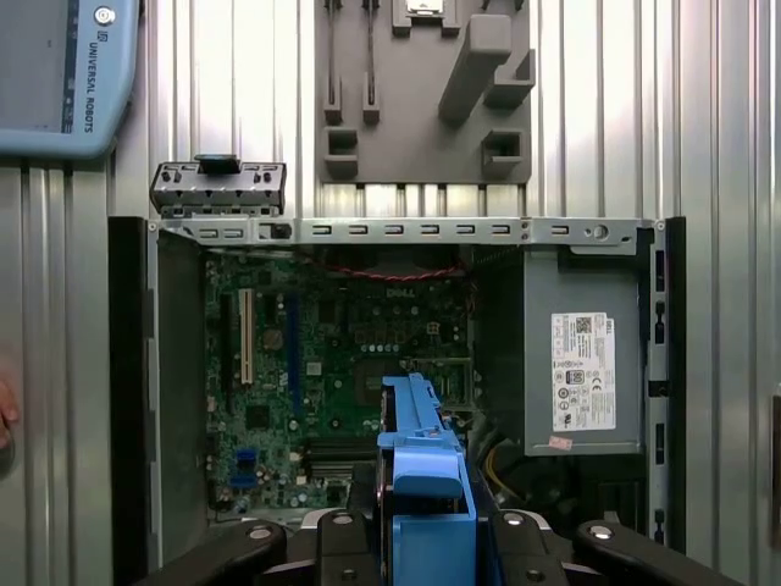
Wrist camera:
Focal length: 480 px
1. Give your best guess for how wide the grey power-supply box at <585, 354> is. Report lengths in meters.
about 0.078 m
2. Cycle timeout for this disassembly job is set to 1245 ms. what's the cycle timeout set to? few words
1245 ms
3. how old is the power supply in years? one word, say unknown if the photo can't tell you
Unknown
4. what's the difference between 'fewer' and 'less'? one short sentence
'Fewer' goes with things you can count, while 'less' goes with amounts you can't count.
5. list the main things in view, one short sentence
An open computer case with a green circuit board and a grey power supply, a blue plastic part at the gripper, a grey fixture, a black and silver bracket and part of a light blue tablet-like device.
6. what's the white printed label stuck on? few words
On the grey power supply.
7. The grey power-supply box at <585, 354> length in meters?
about 0.118 m
